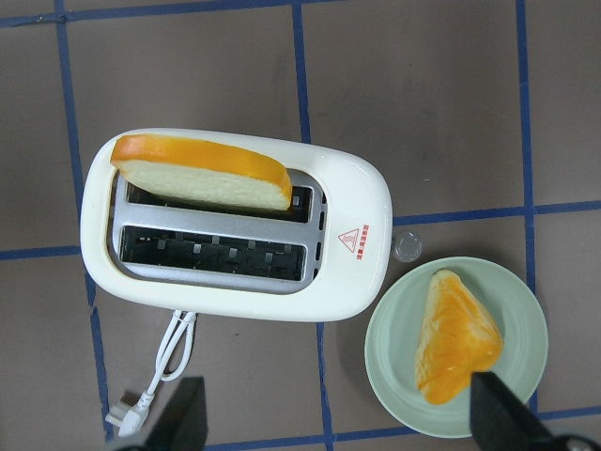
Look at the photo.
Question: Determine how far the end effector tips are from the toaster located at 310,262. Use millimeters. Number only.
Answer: 158

